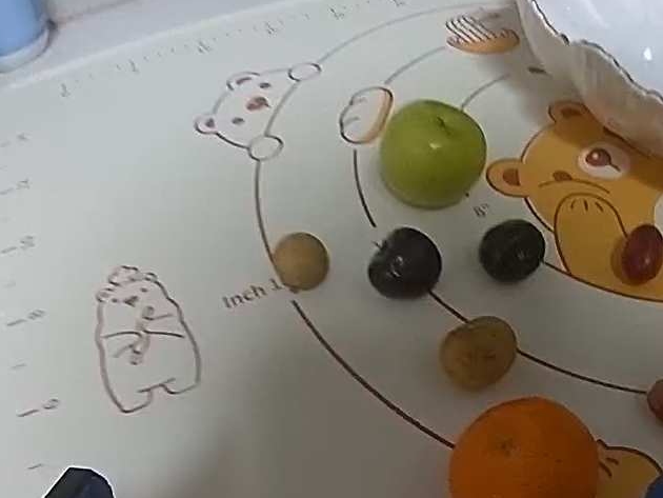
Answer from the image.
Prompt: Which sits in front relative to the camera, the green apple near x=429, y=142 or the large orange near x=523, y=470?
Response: large orange

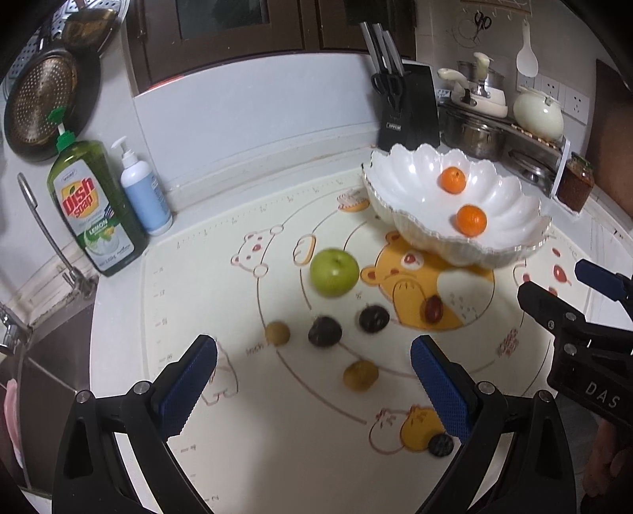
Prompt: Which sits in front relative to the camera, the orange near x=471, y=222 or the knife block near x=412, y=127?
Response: orange

